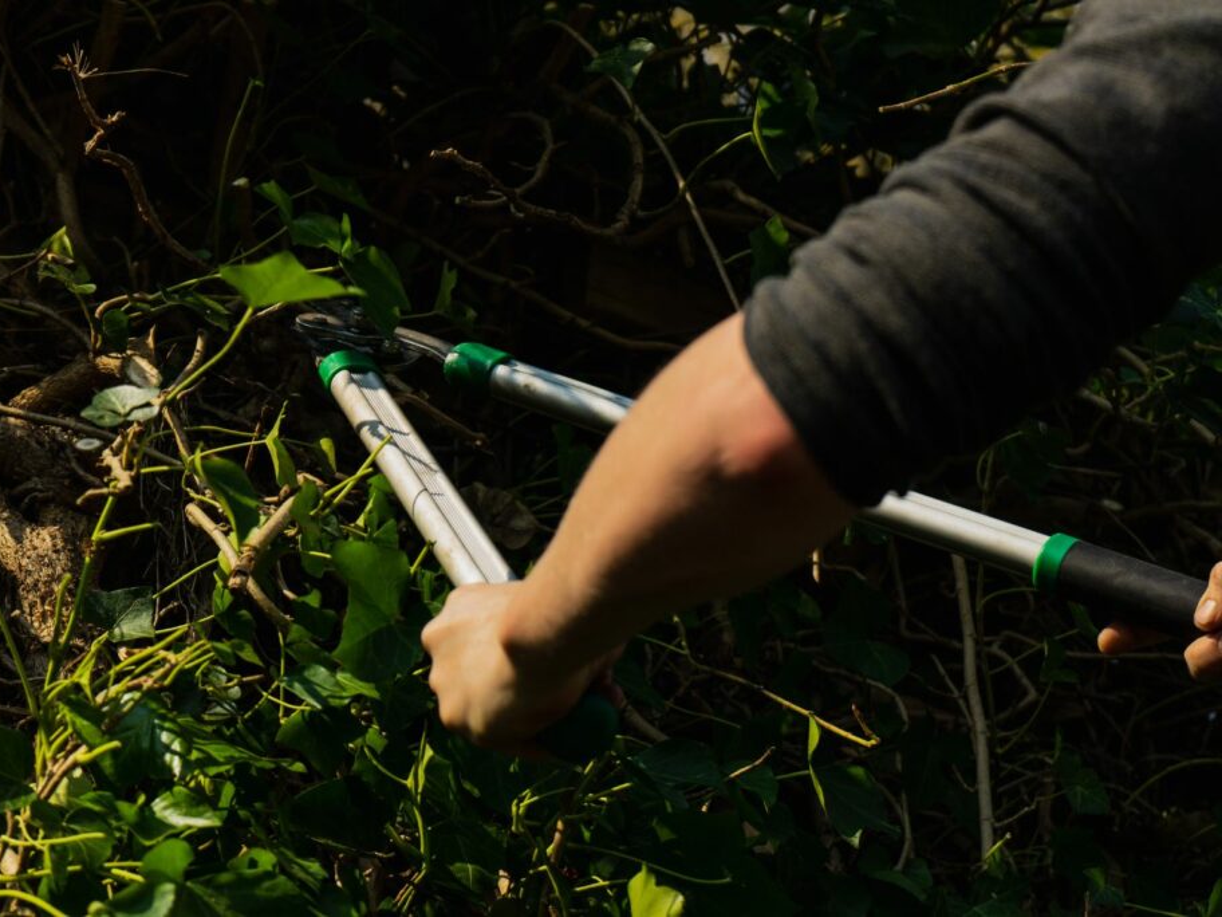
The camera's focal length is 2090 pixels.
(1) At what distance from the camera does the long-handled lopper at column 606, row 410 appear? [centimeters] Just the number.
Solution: 137.3
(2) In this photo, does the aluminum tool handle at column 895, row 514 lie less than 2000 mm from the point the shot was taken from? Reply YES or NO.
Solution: YES
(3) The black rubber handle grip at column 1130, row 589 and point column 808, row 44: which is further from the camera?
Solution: point column 808, row 44
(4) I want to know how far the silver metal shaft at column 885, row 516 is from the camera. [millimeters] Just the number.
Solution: 1341
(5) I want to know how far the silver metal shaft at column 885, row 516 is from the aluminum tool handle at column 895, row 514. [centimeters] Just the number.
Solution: 0.8
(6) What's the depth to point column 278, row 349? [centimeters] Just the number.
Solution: 165.1
